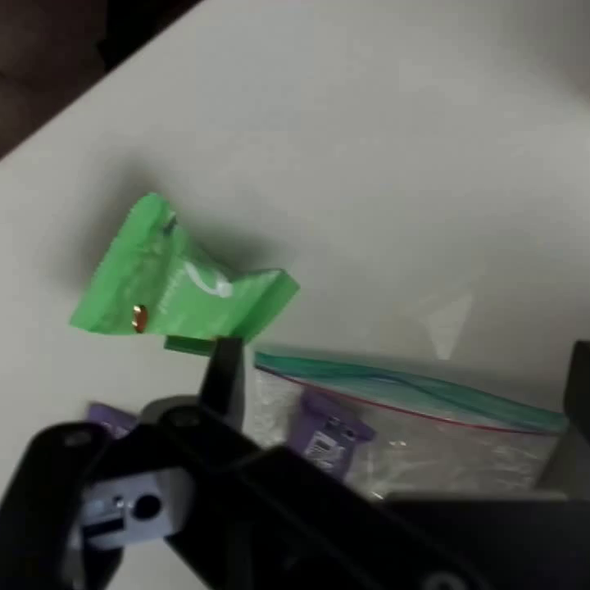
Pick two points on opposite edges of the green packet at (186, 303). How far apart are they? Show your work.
Physical size ≈ 8.7 cm
Endpoints: (105, 253), (249, 342)
Size in the image = √((249 - 105)² + (342 - 253)²) = 169 px
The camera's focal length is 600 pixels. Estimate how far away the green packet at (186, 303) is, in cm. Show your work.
Depth = focal length × physical size / size in the image = 600 × 8.7 / 169 = 30.9 cm
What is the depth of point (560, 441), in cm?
36.7
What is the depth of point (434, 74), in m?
0.28
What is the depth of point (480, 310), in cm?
33.5
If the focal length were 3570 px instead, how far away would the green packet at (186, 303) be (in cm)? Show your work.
Depth = focal length × physical size / size in the image = 3570 × 8.7 / 169 = 183.8 cm
